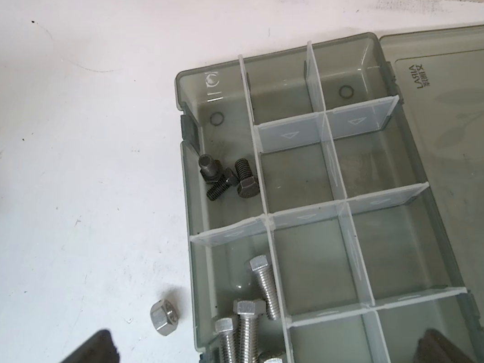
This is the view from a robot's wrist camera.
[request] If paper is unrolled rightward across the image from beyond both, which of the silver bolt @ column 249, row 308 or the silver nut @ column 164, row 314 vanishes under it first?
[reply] The silver nut
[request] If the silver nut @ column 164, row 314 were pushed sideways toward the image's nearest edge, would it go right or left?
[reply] Left
